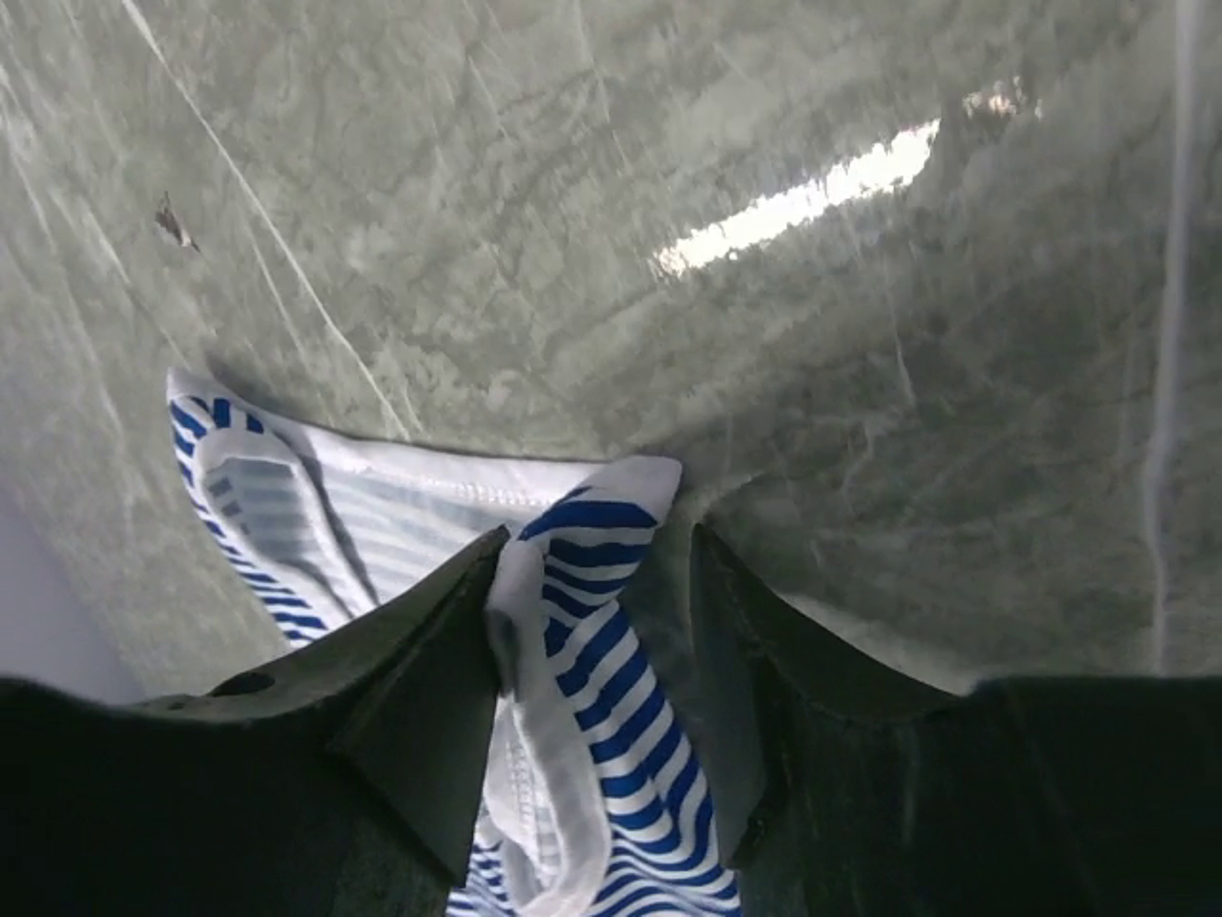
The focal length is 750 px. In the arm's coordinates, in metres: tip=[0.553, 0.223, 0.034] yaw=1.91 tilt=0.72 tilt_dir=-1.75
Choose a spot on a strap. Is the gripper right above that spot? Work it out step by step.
Strap: at (592, 631)
Spot straight below the gripper: (599, 547)
Offset right in the image ~ 0.003 m
Offset up in the image ~ -0.017 m
Image right, in the arm's axes = (cos(yaw), sin(yaw)) = (cos(1.91), sin(1.91)) = (-0.333, 0.943)
Image up, in the arm's axes = (-sin(yaw), cos(yaw)) = (-0.943, -0.333)
Move = offset right * image right + offset up * image up = 0.003 * (-0.333, 0.943) + (-0.017) * (-0.943, -0.333) = (0.015, 0.008) m
New position = tip + move = (0.553, 0.223) + (0.015, 0.008) = (0.568, 0.231) m
Length of the move = sqrt(0.015**2 + 0.008**2) = 0.017 m
Lined up (within 0.02 m)? 0.017 < 0.02, so yes
